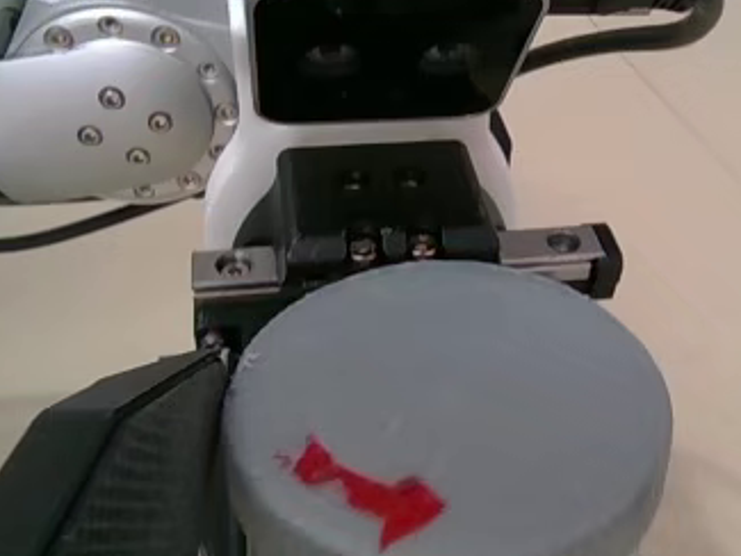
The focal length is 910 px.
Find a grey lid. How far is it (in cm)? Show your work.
Location: (484, 383)
Edge pixels: (226, 444), (669, 444)
Span in pixels = 669 - 226 = 443 px
Actual span: about 4.5 cm
Depth = focal length * actual span / span in pixels = 910 * 4.5 / 443 = 9.2 cm
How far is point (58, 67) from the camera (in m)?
0.204
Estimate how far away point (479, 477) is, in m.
0.087
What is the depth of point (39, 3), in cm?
20.9
